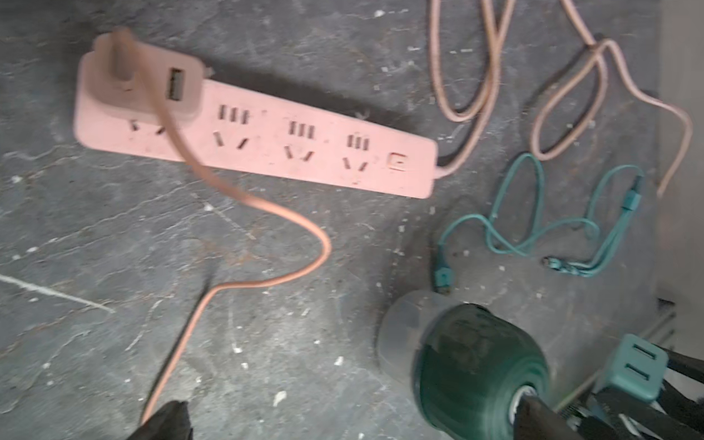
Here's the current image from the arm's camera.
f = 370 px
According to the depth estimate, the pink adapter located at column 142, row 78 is 0.147 meters from the camera.
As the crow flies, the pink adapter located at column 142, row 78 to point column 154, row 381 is 0.174 meters.
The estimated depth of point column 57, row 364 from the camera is 0.206 meters.
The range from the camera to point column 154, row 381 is 0.232 meters.
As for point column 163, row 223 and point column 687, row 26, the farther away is point column 687, row 26.
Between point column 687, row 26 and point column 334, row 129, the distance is 0.614 meters.
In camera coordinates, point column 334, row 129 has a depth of 0.243 meters.
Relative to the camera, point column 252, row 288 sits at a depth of 0.257 meters.
